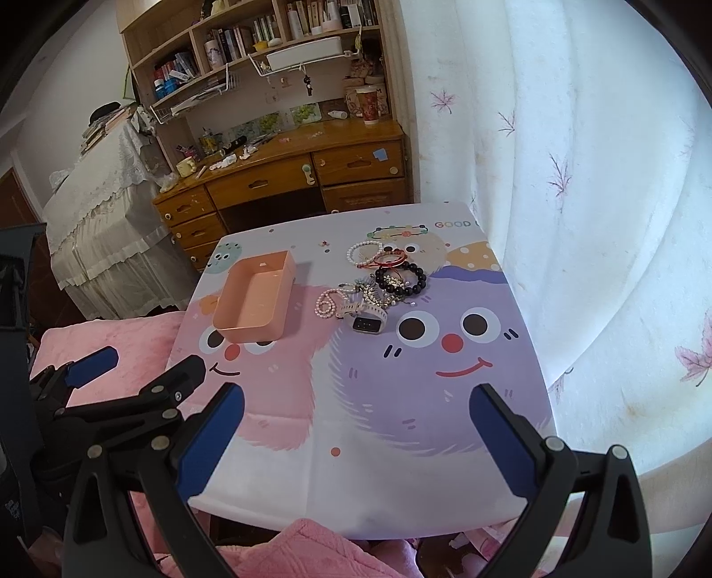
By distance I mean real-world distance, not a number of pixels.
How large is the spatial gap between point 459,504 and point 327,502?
163 millimetres

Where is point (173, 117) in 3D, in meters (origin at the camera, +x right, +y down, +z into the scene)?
(-0.881, -0.903, 0.840)

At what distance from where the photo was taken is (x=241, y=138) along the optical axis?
3.791ft

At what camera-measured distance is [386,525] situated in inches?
9.71

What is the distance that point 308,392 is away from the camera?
376mm

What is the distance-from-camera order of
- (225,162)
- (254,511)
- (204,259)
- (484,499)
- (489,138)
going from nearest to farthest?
(484,499) < (254,511) < (489,138) < (225,162) < (204,259)

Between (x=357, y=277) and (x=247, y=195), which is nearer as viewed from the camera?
(x=357, y=277)

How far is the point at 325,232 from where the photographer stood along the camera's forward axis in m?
0.612

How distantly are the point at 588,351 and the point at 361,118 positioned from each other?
129.1cm

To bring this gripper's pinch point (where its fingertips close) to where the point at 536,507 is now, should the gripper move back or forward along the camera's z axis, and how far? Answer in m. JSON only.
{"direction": "back", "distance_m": 0.087}

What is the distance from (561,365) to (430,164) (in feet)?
1.810

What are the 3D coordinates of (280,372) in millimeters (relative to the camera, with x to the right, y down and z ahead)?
(-119, 104, 404)

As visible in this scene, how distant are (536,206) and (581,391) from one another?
23.5 centimetres

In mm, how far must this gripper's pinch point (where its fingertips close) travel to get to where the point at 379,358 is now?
270

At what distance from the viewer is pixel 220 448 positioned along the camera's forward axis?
82 mm

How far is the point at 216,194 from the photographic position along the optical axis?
1.003m

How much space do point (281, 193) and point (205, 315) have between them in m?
0.702

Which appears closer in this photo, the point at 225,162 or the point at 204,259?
the point at 225,162

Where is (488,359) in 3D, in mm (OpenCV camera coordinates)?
(191, 79, 359)

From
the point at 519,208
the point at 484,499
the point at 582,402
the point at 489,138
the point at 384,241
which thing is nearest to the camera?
the point at 582,402

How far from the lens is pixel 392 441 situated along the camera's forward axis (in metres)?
0.315

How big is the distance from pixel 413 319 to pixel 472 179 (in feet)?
1.122

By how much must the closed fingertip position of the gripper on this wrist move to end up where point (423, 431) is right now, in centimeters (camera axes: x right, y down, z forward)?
(8.4, 12.5, 18.7)

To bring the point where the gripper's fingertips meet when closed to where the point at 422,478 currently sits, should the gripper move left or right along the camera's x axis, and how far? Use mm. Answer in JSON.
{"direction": "right", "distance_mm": 79}

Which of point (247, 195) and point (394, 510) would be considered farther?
point (247, 195)

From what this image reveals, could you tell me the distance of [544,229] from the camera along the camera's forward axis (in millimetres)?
274

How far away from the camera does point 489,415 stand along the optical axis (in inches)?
3.54
